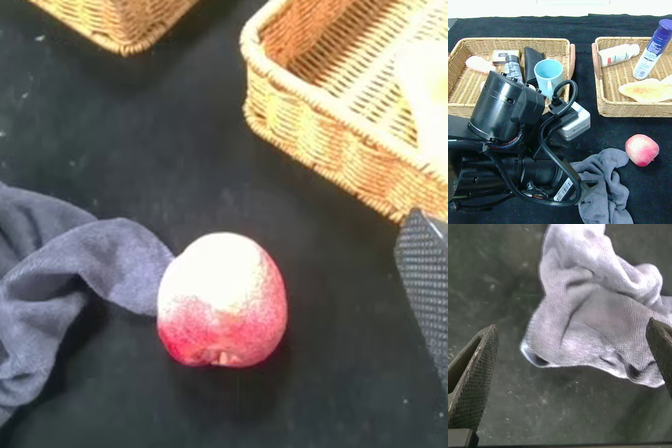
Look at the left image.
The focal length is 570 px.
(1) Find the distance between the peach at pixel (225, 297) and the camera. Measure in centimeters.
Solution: Approx. 27 centimeters
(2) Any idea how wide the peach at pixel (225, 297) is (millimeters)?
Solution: Approx. 66 millimeters
